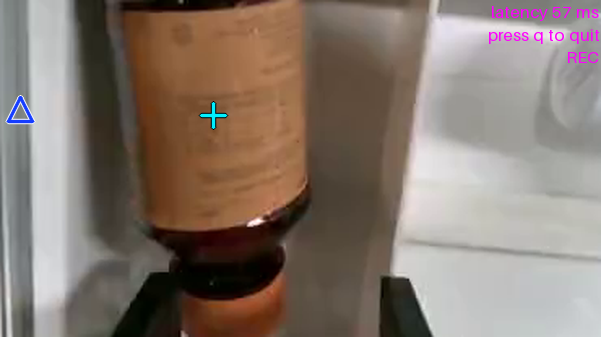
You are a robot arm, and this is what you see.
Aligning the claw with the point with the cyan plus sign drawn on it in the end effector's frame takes 1.1 centimetres left and 5.1 centimetres up.
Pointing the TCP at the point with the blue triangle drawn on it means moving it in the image up.
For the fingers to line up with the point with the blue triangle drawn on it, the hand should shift 5.5 centimetres left.
